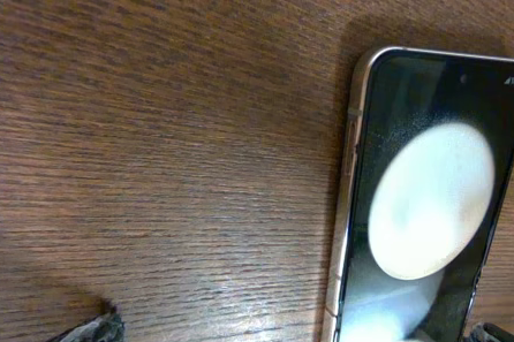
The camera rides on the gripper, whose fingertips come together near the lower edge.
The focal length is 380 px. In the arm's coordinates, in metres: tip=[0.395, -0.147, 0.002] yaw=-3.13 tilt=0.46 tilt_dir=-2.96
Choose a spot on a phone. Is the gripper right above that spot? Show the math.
Phone: at (438, 109)
Going straight down, the gripper lands at: (265, 296)
Offset right in the picture ≈ 0.052 m
Offset up in the picture ≈ 0.053 m
Picture right, in the arm's axes = (cos(yaw), sin(yaw)) = (cos(-3.13), sin(-3.13)) = (-1.000, -0.012)
Picture up, in the arm's axes = (-sin(yaw), cos(yaw)) = (0.012, -1.000)
Move = offset right · picture right + offset up · picture up = 0.052 · (-1.000, -0.012) + 0.053 · (0.012, -1.000) = (-0.051, -0.054) m
Goal = tip + move = (0.395, -0.147) + (-0.051, -0.054) = (0.344, -0.201) m
Distance to move = √((-0.051)² + (-0.054)²) = 0.074 m
Lined up (within 0.02 m)? 0.074 ≥ 0.02, so no
